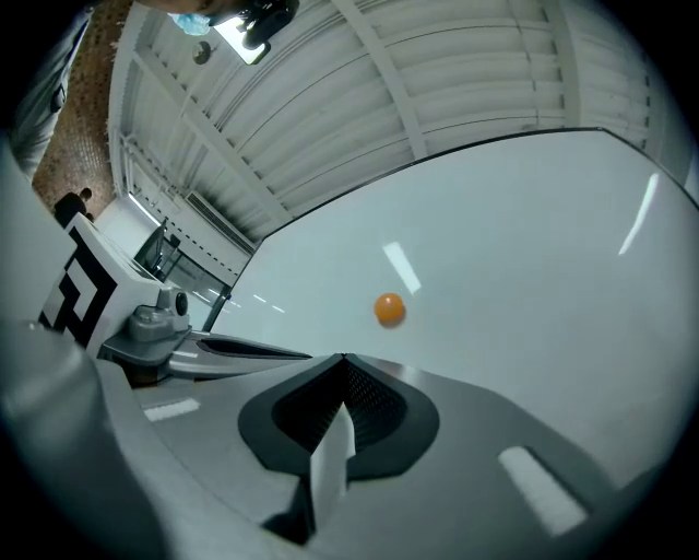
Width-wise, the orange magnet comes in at 3.0 cm.
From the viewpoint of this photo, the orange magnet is 15.5 cm away.
